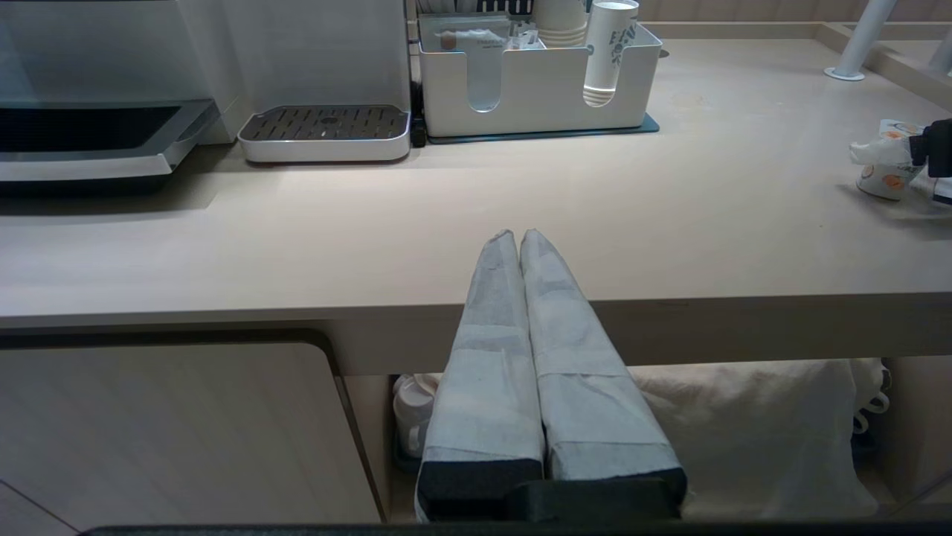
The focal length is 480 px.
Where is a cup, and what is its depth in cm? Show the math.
Position in the image: (613, 23)
Endpoints: (585, 40), (626, 46)
Apparent span = √((626 − 585)² + (46 − 40)²) = 41 px
Actual span ≈ 4.7 cm
Distance from the camera = focal length × actual span ÷ apparent span = 480 × 4.7 ÷ 41 = 55.0 cm
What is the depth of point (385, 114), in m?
0.58
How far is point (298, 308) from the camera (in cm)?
38.5
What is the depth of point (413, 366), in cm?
44.7
